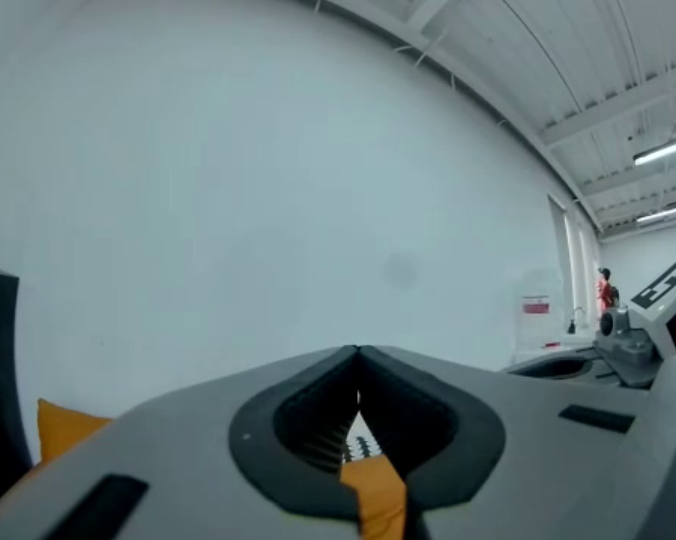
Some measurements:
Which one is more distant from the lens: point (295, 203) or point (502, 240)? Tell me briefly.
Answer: My answer is point (502, 240).
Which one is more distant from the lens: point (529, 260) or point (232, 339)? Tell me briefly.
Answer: My answer is point (529, 260).
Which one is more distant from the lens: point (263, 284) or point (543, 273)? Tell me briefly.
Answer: My answer is point (543, 273).
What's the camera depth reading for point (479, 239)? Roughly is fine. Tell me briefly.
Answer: The camera is 113 centimetres from point (479, 239).
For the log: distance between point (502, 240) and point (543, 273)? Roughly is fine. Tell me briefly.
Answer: About 33 centimetres, straight-line.
